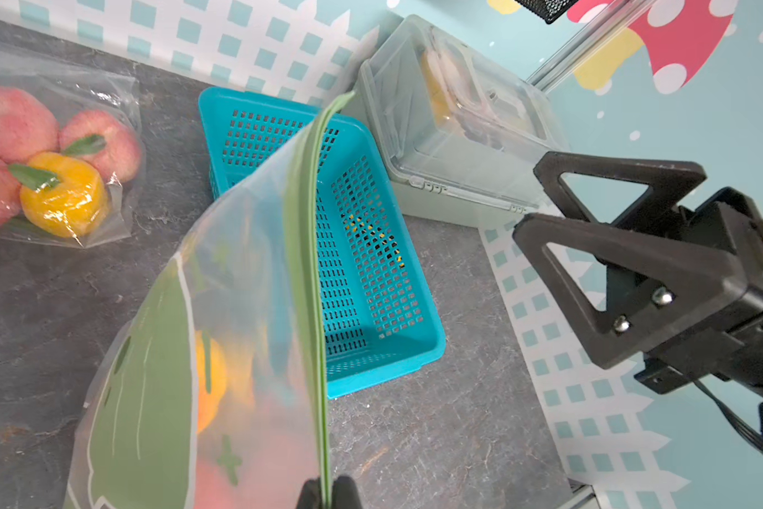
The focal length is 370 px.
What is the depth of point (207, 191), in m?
0.502
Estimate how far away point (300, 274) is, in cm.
9.4
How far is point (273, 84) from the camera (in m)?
0.659
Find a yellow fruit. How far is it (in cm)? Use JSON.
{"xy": [66, 208], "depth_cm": 34.1}
